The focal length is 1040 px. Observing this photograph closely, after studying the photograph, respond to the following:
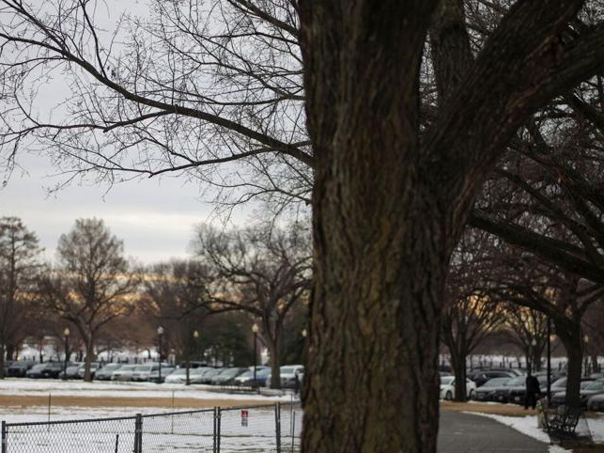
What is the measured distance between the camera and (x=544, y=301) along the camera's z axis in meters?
33.7

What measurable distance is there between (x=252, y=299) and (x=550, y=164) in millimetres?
66149

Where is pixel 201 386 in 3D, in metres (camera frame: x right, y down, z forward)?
(-6.63, 10.59, 68.01)

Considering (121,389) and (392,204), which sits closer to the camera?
(392,204)

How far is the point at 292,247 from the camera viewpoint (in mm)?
62265

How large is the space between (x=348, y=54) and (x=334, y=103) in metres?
0.27

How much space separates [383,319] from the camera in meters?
5.30

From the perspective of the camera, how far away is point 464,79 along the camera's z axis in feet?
19.8

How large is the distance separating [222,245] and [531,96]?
64251 mm

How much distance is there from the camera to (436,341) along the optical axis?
555 cm

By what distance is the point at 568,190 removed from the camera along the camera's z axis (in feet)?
42.4

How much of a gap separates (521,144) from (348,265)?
6994mm

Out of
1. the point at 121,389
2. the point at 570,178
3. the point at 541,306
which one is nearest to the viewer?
the point at 570,178

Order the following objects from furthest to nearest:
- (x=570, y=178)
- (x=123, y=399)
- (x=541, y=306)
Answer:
(x=123, y=399) → (x=541, y=306) → (x=570, y=178)

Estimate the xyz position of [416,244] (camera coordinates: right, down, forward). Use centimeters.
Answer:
(59, 10, 543)

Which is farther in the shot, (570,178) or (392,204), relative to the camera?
(570,178)

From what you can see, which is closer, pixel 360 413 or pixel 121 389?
pixel 360 413

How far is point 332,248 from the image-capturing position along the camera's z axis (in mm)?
5439

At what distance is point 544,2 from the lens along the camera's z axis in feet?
20.1

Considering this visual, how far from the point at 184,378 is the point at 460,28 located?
68.4 meters

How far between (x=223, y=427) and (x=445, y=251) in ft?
66.7

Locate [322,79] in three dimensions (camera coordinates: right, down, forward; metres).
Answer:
(0.11, -0.78, 5.59)

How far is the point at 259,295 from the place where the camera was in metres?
66.9
